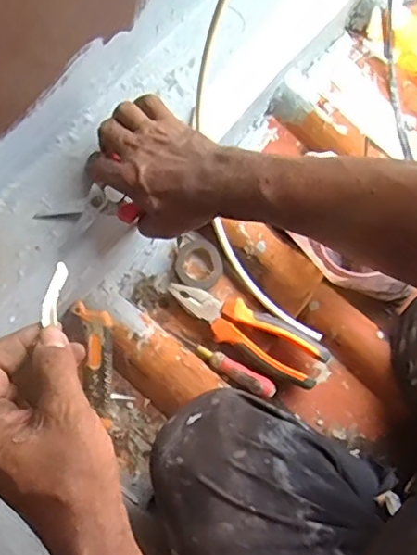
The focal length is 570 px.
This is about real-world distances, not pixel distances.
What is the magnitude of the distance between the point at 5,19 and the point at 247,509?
43.2 cm

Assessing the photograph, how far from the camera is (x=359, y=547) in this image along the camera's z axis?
437 millimetres

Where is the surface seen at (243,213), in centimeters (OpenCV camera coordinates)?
(3.0, -5.4, 49.5)

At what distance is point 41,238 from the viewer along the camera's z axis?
1.952ft

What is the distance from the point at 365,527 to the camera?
0.451m

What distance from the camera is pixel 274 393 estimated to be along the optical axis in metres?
0.645

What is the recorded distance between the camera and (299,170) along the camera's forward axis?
460 millimetres

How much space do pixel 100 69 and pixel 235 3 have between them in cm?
20.8

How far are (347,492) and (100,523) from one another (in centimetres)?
24.2

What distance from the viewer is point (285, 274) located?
2.193ft

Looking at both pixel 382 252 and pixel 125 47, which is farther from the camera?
pixel 125 47

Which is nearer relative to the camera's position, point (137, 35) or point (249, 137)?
point (137, 35)

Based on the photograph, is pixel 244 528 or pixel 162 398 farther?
pixel 162 398

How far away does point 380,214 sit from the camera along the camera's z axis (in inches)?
16.37

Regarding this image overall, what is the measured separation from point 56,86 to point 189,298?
261mm

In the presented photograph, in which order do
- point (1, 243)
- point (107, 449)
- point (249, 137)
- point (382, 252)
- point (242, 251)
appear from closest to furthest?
point (107, 449), point (382, 252), point (1, 243), point (242, 251), point (249, 137)

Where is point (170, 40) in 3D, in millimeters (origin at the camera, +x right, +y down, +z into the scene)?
(-44, -270, 674)

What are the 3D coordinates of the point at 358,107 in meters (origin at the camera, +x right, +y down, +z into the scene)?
(0.201, -0.226, 0.785)

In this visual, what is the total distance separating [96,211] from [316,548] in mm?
376

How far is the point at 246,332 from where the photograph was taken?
67.6 centimetres

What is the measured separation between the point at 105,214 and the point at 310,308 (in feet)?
0.869

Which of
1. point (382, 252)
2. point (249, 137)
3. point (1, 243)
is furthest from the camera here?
point (249, 137)

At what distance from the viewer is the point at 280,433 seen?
47.5 cm
